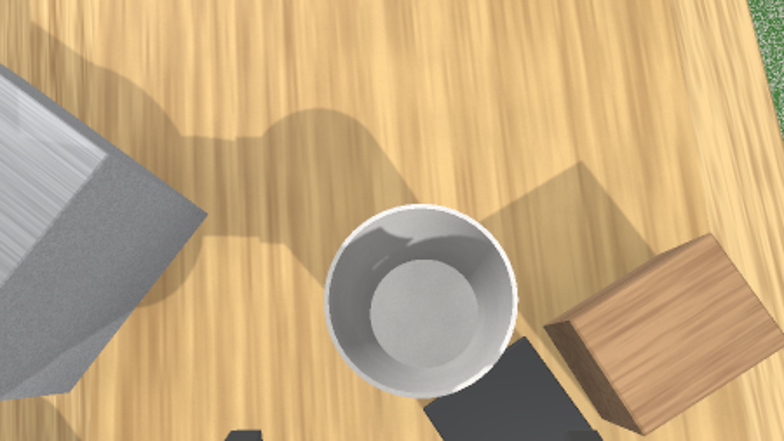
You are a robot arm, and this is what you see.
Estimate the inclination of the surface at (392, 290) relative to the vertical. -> Approximately 90°
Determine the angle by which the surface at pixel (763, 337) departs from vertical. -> Approximately 90°
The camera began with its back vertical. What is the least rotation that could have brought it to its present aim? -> Approximately 77°
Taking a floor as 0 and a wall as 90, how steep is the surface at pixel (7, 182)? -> Approximately 0°
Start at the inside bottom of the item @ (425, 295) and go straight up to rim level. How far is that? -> Approximately 2.6 in
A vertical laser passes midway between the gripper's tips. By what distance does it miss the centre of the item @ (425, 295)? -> Approximately 1.3 in
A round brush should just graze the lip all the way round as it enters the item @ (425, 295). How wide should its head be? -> Approximately 2.0 in
